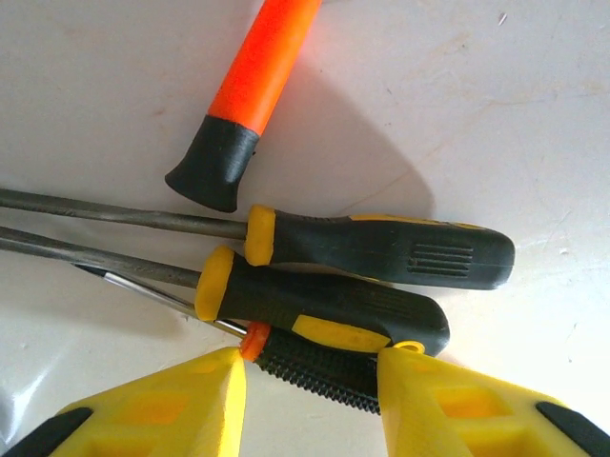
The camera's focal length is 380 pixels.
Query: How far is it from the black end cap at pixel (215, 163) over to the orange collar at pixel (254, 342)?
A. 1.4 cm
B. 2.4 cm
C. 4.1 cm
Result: C. 4.1 cm
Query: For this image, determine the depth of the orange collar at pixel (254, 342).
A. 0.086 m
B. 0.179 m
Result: A. 0.086 m
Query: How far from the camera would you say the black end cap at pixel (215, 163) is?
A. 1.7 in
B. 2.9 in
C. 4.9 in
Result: B. 2.9 in
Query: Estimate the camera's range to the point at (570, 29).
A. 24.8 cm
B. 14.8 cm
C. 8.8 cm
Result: C. 8.8 cm
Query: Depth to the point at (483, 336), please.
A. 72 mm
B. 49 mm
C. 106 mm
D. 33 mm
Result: C. 106 mm
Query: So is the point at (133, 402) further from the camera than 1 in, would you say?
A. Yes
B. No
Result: A. Yes
